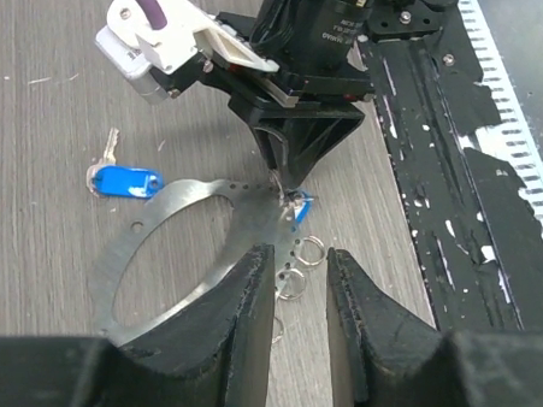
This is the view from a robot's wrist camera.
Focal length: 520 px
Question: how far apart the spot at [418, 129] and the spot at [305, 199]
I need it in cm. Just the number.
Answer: 12

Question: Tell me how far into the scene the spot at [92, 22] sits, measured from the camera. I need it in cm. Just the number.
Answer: 45

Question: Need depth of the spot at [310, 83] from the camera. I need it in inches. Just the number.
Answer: 11

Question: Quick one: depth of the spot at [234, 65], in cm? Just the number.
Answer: 28

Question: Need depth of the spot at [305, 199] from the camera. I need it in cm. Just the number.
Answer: 40

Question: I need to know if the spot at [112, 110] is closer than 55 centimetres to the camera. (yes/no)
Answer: yes

